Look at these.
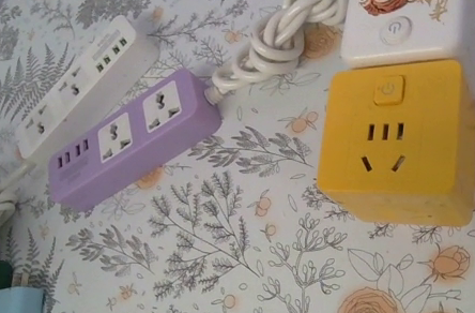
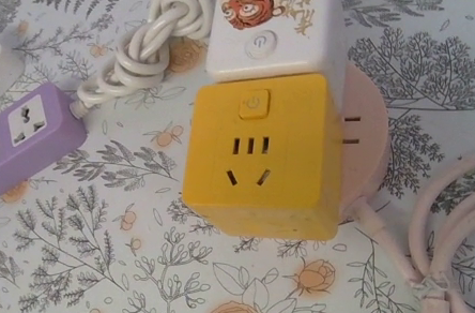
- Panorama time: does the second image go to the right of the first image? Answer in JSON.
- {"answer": "yes"}
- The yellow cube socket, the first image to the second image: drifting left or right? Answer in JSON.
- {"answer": "left"}
